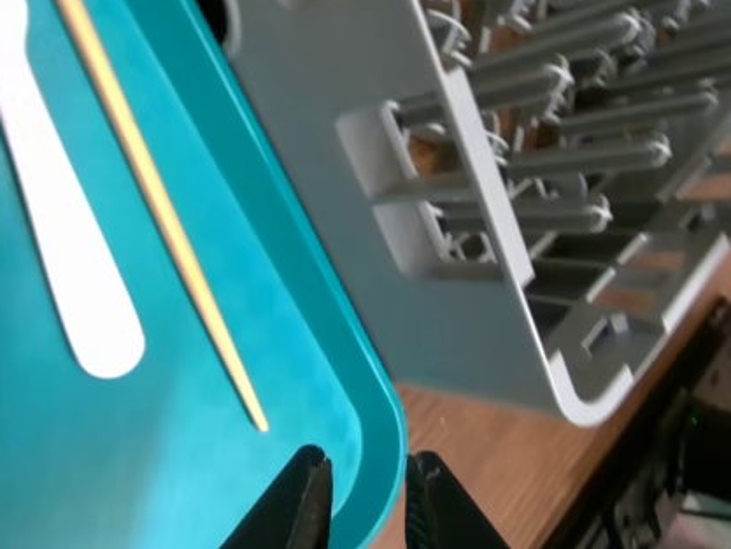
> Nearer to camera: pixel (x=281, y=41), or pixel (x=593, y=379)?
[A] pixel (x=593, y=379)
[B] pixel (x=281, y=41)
B
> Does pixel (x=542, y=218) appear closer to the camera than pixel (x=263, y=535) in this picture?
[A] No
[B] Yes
A
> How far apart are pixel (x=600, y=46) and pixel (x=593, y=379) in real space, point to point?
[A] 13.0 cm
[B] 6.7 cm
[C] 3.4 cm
A
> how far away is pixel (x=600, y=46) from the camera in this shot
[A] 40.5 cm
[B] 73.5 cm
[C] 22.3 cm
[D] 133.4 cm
C
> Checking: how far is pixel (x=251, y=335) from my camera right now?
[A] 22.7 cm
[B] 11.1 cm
A
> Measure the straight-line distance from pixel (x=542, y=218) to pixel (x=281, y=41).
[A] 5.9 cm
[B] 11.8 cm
B
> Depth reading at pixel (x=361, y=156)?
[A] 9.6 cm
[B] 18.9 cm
B
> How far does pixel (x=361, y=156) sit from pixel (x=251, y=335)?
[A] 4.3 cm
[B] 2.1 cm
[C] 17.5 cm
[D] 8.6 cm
D
